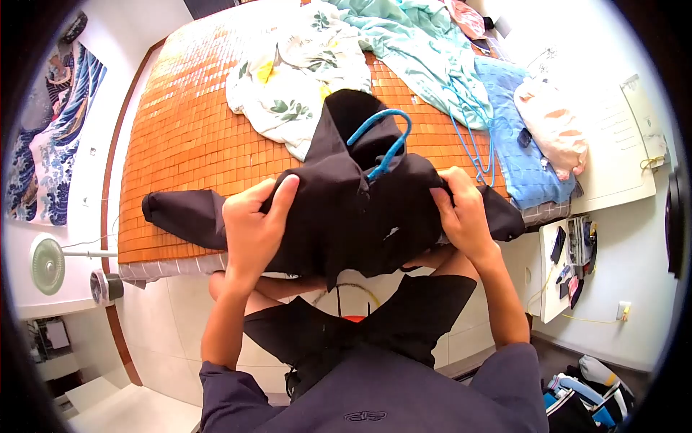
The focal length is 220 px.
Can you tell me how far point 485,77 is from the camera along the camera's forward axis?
2.029ft

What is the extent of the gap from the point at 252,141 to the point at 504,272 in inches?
28.52

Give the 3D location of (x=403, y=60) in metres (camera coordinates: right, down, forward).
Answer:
(0.217, -0.602, 0.645)

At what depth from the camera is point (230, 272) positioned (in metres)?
0.25

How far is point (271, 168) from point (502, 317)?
668 millimetres

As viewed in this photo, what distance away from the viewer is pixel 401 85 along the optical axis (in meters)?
0.67

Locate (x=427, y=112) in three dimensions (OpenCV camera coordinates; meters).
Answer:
(0.282, -0.376, 0.659)

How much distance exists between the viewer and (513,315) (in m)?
0.27

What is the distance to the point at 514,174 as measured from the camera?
1.954 feet

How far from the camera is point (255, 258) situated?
236 millimetres

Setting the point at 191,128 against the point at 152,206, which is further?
the point at 191,128

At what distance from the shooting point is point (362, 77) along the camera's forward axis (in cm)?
64.8

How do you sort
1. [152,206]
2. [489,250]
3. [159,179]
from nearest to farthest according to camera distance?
[489,250] < [152,206] < [159,179]

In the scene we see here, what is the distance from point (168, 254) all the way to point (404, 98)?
3.133 feet

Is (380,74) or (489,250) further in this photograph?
(380,74)

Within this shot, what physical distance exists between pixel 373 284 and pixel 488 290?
1022 millimetres

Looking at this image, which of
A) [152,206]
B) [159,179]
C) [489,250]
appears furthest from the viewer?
[159,179]

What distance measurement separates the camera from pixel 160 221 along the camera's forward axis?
538 millimetres

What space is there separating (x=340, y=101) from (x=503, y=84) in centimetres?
79.1

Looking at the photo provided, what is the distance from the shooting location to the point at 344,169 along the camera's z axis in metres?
0.24

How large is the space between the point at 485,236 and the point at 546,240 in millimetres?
729

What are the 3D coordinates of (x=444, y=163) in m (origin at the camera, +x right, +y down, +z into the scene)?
(0.315, -0.190, 0.641)

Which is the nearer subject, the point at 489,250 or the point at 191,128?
the point at 489,250
